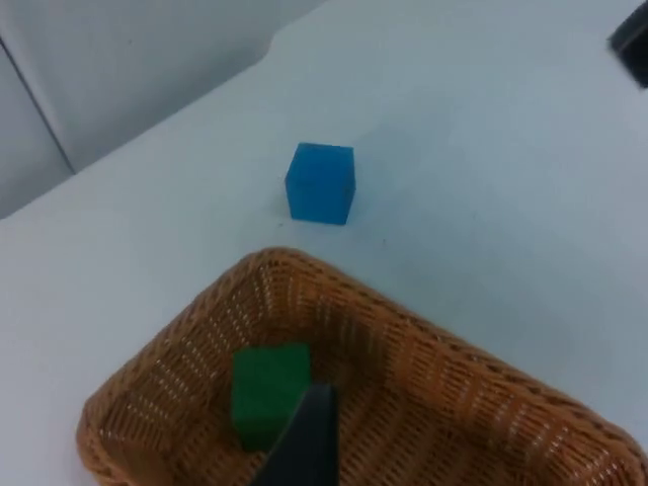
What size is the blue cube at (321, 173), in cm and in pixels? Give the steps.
Real size ≈ 6.7 cm
Endpoints: (316, 222), (324, 145)
Apparent size = √((324 - 316)² + (222 - 145)²) = 77 px
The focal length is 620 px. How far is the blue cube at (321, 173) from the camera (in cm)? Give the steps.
Depth = focal length × real size / apparent size = 620 × 6.7 / 77 = 53.9 cm
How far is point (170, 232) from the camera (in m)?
0.563
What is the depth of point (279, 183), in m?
0.592
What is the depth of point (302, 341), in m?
0.461
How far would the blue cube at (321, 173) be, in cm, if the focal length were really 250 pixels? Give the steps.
Depth = focal length × real size / apparent size = 250 × 6.7 / 77 = 21.8 cm
